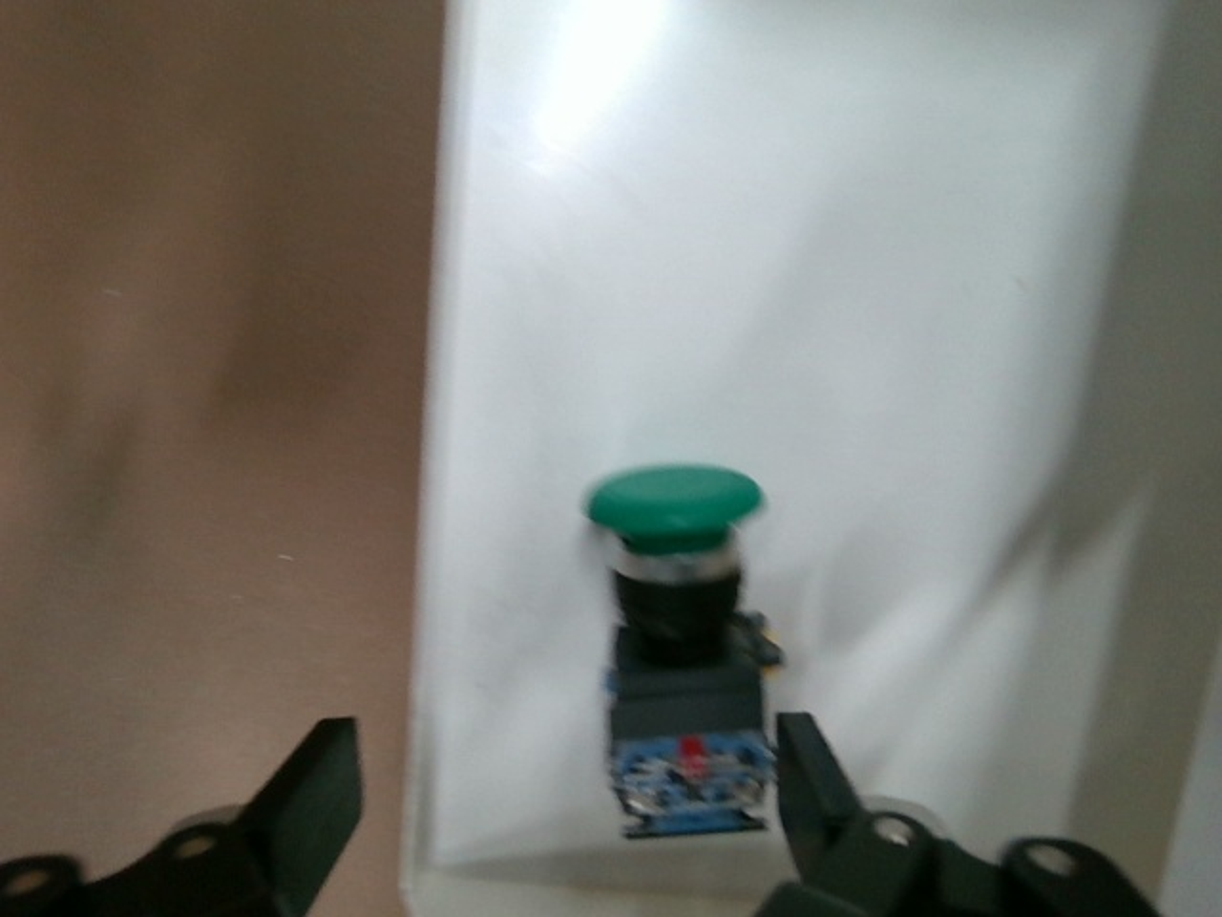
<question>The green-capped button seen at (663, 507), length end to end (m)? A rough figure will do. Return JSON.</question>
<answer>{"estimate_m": 0.04}</answer>
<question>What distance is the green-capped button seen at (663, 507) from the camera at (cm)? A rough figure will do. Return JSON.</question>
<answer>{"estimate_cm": 18}</answer>
